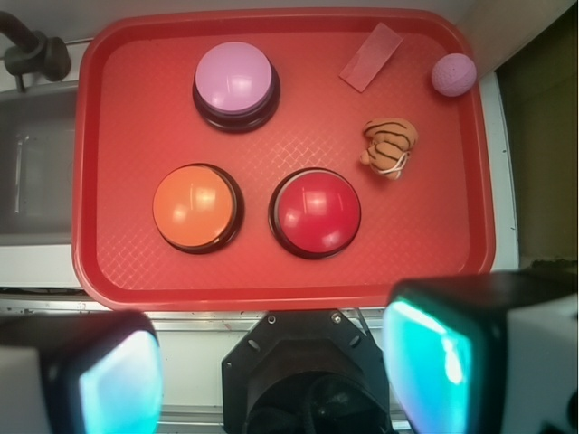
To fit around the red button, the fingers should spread 83 mm.
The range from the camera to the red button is 263 mm.
